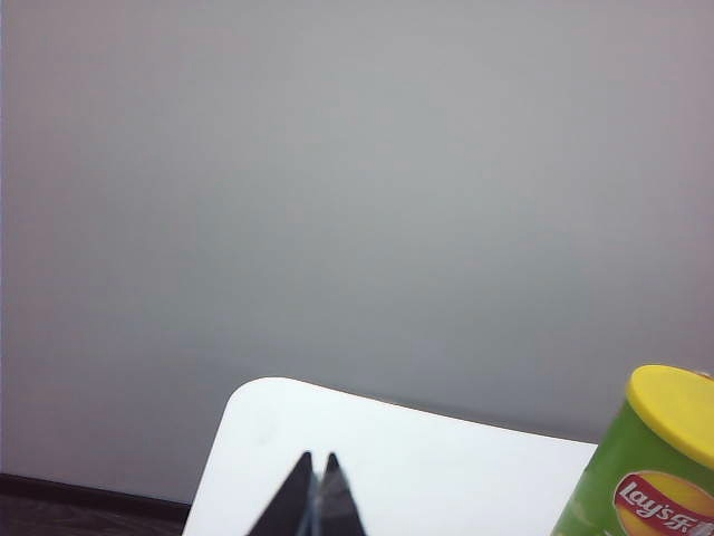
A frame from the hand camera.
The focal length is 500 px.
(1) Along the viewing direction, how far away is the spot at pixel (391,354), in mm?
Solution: 899
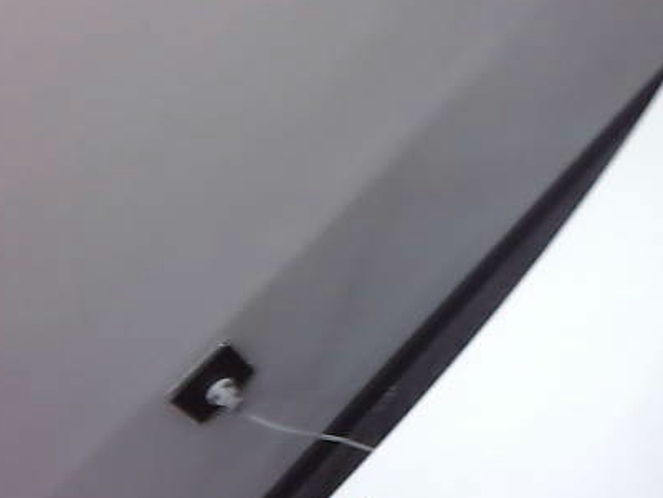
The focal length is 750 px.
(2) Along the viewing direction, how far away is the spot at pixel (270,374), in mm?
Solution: 978
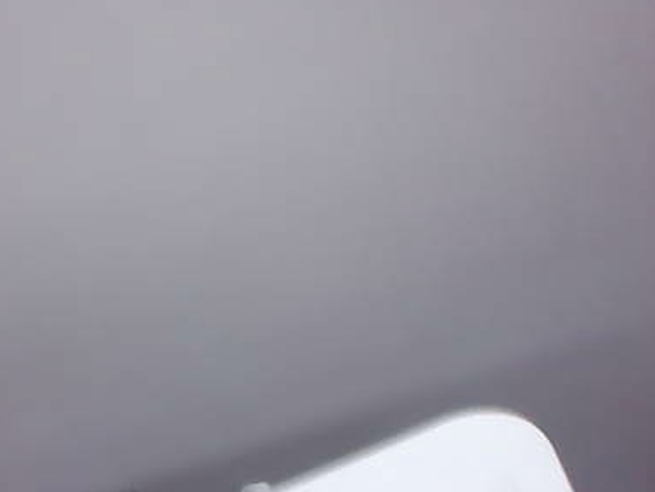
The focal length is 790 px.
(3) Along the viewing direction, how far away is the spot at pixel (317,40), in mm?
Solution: 715
